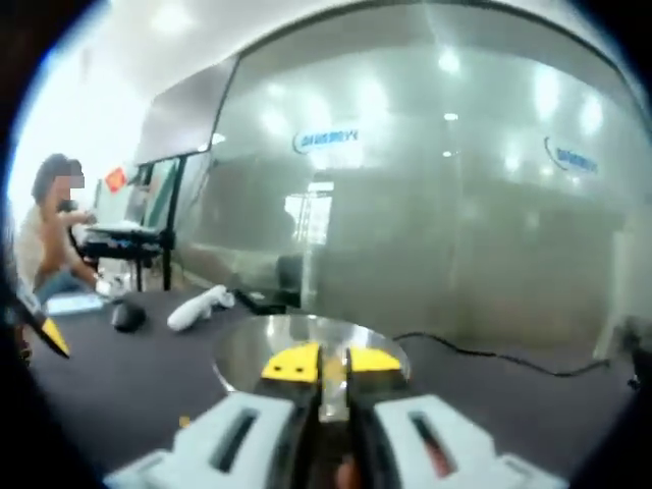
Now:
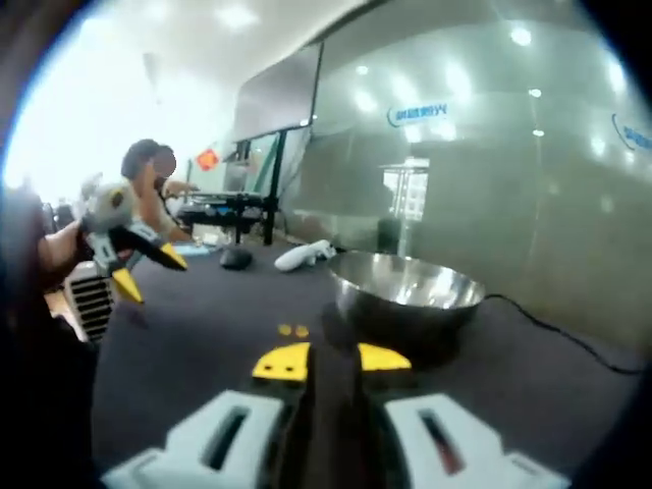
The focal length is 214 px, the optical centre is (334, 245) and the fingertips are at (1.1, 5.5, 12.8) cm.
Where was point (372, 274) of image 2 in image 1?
[269, 347]
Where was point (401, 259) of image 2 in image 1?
[305, 315]
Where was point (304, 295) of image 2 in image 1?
[203, 363]
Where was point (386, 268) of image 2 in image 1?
[286, 337]
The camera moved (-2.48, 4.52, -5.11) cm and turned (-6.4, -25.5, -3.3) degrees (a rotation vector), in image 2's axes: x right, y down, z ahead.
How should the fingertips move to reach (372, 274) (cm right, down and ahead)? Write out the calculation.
Same point in image 1: (269, 347)
Lens distortion: too large to triangulate
Estimated depth ~ 32.1 cm
Right of the camera = (x - centre x) * depth / focal length = (372 - 334) * 32.1 / 214 = 5.7 cm
Down from the camera = (y - centre y) * depth / focal length = (274 - 245) * 32.1 / 214 = 4.4 cm
Offset = (right, down, depth) - fingertips = (5.7, 4.4, 32.1) - (1.1, 5.5, 12.8) = (4.6, -1.1, 19.3) cm
Between the fingers? no
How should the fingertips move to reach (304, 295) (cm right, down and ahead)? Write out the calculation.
Same point in image 1: (203, 363)
Lens distortion: too large to triangulate
Estimated depth ~ 35.5 cm
Right of the camera ~ -5.1 cm
Down from the camera ~ 8.5 cm
Offset = (right, down, depth) - fingertips = (-5.1, 8.5, 35.5) - (1.1, 5.5, 12.8) = (-6.2, 3.0, 22.7) cm
Between the fingers? no
